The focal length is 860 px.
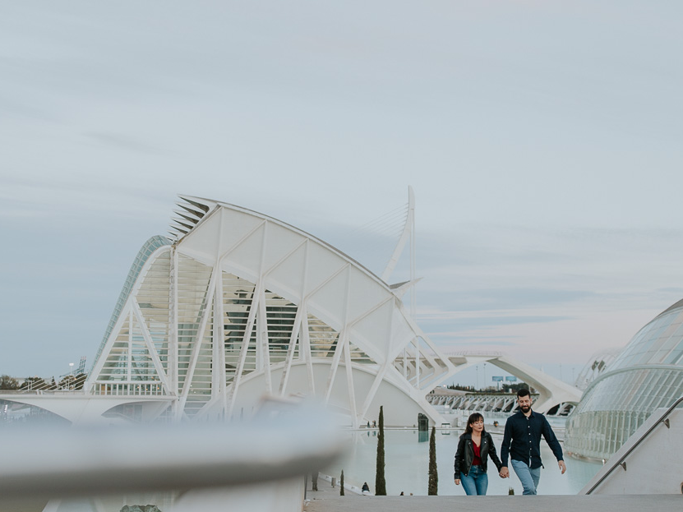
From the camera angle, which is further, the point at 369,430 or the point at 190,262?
the point at 190,262

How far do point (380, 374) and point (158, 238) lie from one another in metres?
20.5

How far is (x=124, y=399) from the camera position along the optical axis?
2309 inches

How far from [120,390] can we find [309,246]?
17592mm

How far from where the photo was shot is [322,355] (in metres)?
60.9

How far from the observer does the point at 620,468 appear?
513 inches

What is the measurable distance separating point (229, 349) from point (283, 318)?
596cm

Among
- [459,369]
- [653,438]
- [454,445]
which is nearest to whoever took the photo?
[653,438]

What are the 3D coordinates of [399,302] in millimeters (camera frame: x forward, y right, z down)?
(60614, 4107, 3255)

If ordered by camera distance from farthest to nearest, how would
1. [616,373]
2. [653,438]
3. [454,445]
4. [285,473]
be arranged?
[454,445] > [616,373] > [653,438] > [285,473]

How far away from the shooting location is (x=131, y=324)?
6184 cm

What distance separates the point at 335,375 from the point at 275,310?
6.35m

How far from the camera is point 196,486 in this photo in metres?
1.07

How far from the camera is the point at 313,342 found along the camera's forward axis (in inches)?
2384

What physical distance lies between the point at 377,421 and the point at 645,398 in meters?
37.2

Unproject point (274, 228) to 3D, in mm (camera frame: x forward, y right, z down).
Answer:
(57493, -4482, -1873)

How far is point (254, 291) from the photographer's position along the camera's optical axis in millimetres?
59006

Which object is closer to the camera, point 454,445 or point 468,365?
point 454,445

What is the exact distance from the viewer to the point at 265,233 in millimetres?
57065

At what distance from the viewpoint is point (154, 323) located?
63013 millimetres

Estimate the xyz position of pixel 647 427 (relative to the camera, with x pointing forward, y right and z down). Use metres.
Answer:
(11.85, 4.18, 2.35)

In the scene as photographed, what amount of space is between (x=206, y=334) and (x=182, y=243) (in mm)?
8322

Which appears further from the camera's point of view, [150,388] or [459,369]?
[459,369]
